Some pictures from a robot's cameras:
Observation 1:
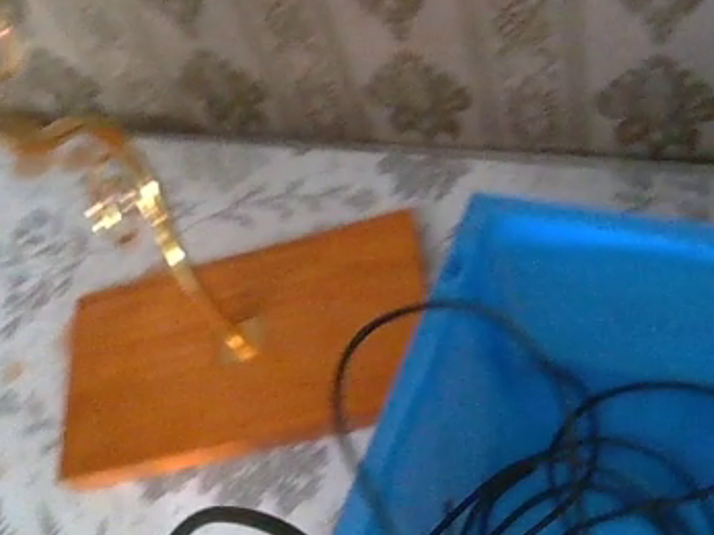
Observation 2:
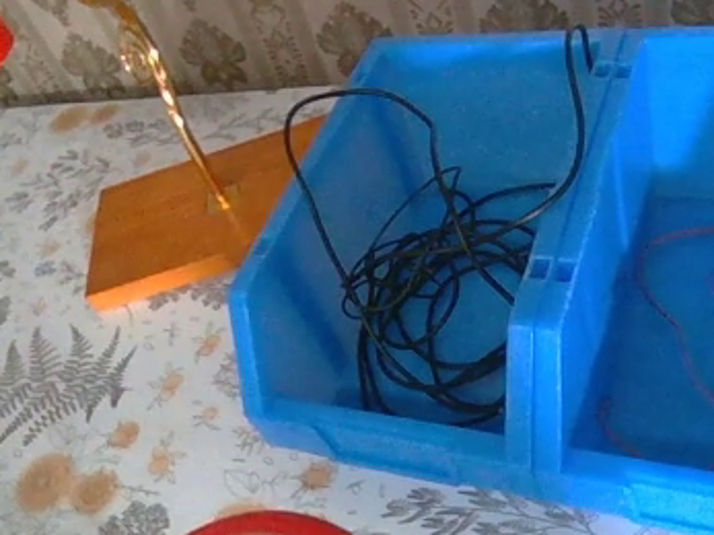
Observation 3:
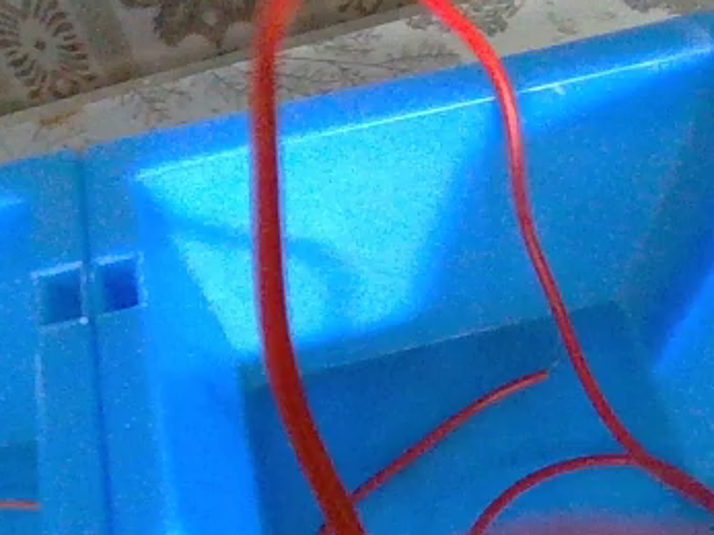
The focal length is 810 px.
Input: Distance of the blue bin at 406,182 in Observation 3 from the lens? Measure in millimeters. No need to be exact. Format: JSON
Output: {"estimate_mm": 189}
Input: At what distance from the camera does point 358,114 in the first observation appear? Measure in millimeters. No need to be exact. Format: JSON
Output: {"estimate_mm": 532}
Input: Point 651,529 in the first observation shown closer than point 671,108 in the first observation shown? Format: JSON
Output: {"estimate": true}
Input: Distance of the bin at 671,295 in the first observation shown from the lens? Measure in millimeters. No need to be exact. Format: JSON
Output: {"estimate_mm": 309}
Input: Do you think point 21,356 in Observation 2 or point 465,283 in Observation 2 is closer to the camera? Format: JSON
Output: {"estimate": "point 465,283 in Observation 2"}
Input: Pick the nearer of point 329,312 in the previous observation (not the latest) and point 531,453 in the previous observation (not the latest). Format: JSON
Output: {"estimate": "point 531,453 in the previous observation (not the latest)"}
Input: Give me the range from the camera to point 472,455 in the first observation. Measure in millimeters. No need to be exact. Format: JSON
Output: {"estimate_mm": 347}
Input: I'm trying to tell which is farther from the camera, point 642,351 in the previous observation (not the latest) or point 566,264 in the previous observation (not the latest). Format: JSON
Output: {"estimate": "point 642,351 in the previous observation (not the latest)"}
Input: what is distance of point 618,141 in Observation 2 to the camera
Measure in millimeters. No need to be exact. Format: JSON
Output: {"estimate_mm": 385}
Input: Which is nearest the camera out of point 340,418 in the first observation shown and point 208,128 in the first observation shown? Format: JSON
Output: {"estimate": "point 340,418 in the first observation shown"}
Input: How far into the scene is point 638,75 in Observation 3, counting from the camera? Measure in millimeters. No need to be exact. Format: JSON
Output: {"estimate_mm": 175}
